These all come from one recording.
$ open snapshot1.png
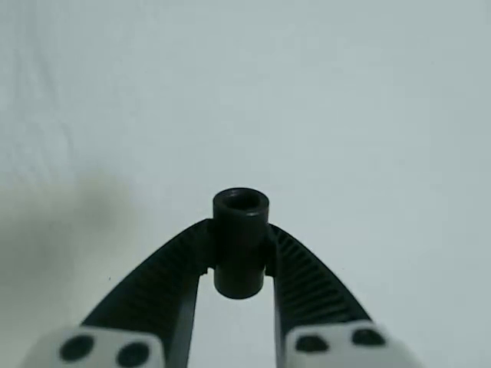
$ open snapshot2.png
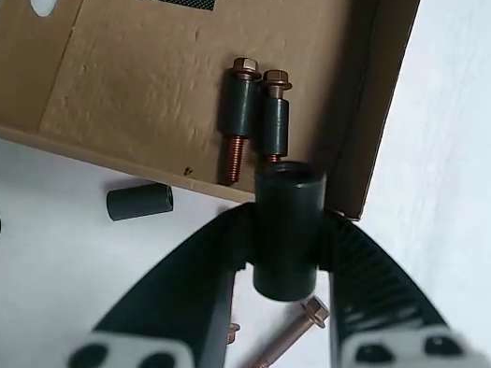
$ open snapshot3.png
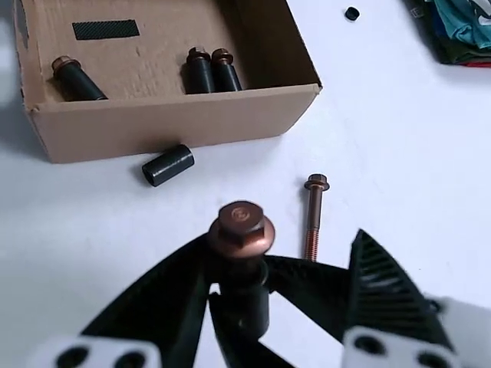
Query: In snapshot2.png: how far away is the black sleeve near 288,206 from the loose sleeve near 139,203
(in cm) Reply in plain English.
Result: Close to 14.4 centimetres.
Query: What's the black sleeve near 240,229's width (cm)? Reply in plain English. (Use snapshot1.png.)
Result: The black sleeve near 240,229: about 2.1 centimetres.
